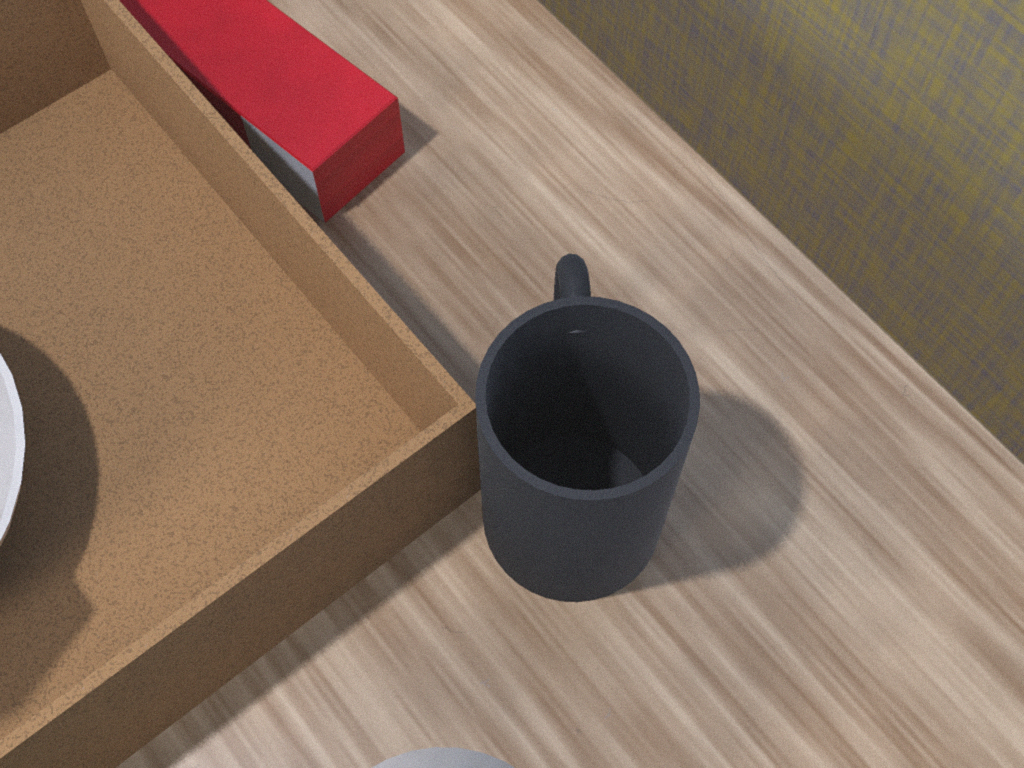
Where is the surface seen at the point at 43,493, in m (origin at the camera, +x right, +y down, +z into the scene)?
(-0.174, 0.041, 0.469)

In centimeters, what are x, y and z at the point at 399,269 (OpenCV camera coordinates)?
(-4.6, -4.7, 51.4)

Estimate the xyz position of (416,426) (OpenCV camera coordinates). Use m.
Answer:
(-0.036, 0.016, 0.480)

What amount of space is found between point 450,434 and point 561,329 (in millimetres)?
50

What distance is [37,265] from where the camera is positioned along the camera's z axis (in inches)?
20.11

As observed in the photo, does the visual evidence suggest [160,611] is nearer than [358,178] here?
Yes

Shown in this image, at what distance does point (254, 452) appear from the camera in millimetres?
476

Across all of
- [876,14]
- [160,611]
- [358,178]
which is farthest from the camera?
[876,14]

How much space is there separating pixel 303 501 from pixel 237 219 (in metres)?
0.13

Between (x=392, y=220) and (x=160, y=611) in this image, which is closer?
(x=160, y=611)

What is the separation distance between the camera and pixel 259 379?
0.49 metres

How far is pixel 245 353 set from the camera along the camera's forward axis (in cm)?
49.4

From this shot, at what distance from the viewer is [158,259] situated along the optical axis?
1.680 ft

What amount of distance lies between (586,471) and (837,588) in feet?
0.33

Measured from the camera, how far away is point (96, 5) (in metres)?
0.49

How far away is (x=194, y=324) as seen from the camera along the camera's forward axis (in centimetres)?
49.9

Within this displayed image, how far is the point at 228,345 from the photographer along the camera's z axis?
49.5cm

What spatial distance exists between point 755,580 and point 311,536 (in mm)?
166

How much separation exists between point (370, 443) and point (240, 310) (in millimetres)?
79

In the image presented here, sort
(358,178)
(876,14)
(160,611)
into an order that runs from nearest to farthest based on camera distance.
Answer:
(160,611) → (358,178) → (876,14)

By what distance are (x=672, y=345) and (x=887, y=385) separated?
15.0cm

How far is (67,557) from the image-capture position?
0.46 metres
